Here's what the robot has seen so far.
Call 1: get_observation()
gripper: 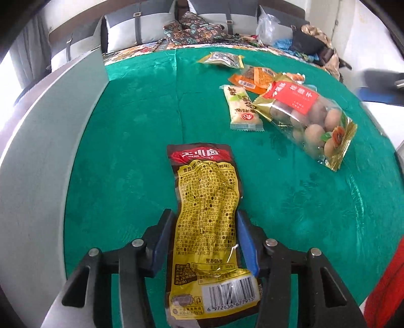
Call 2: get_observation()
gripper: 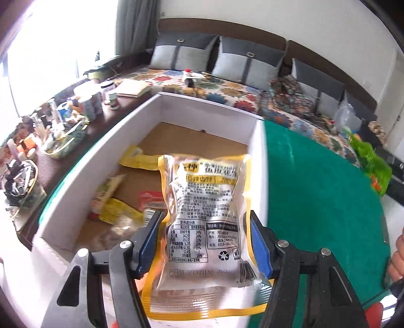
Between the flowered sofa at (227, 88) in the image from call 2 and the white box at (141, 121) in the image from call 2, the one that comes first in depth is the white box.
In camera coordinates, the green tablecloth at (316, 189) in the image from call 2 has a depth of 39.4 cm.
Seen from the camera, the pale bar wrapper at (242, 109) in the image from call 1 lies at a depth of 18.4 cm.
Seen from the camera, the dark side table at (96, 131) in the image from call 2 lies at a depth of 54.8 cm.
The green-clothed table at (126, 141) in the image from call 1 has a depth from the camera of 16.7 cm.
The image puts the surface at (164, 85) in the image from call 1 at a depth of 23.9 cm.
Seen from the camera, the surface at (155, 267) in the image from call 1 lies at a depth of 6.7 cm.
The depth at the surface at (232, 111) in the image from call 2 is 40.5 cm.
